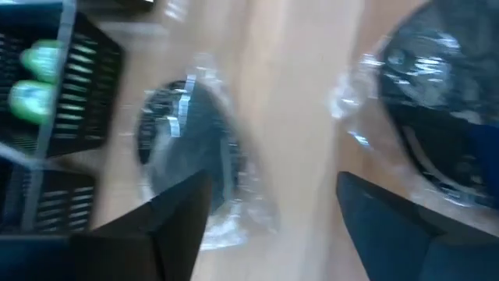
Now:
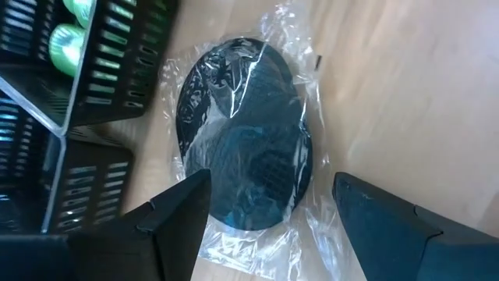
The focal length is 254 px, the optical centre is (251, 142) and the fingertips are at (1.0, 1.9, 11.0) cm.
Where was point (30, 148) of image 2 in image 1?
out of view
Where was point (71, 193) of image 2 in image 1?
[46, 214]
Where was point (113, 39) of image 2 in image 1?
[75, 89]
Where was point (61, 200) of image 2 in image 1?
[36, 221]
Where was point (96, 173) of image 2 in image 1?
[66, 197]
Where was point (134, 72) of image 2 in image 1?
[94, 112]
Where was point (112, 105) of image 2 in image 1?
[77, 139]
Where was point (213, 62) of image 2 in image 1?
[156, 102]
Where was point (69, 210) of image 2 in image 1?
[44, 229]
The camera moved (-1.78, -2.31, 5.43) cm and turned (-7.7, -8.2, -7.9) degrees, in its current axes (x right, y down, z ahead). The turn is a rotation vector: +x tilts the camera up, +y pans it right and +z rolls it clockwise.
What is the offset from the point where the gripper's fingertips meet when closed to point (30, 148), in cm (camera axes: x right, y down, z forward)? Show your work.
Match in image 1: out of view, so can't triangulate
Depth by eye ≈ 23.4 cm
Right of the camera ≈ -20.6 cm
Down from the camera ≈ 0.6 cm
From the fingertips = (right, down, depth) - fingertips = (-20.6, 0.6, 23.4) - (1.0, 1.9, 11.0) = (-21.6, -1.3, 12.4) cm
Between the fingers? no
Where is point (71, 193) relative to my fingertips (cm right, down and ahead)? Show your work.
Match in image 1: (46, 214)
Lens distortion: small
Without the rotation = (46, 214) rotated by (7.7, 8.2, 7.9) degrees = (99, 150)
Shift in y = 150 - 193 = -43 px
Pixels from centre = 150 - 142 = 8 px
Depth = (focal length × move down - pixels from centre × move ahead) / shift = (254 × (-2.31) - 8 × 5.43) / (-43) = (-586.74 - 43.44) / (-43) = -630.18 / (-43) = 14.7 cm
Right of the camera ≈ -10.6 cm
Down from the camera ≈ 3.0 cm
From the fingertips = (right, down, depth) - fingertips = (-10.6, 3.0, 14.7) - (1.0, 1.9, 11.0) = (-11.6, 1.1, 3.7) cm
Between the fingers? no
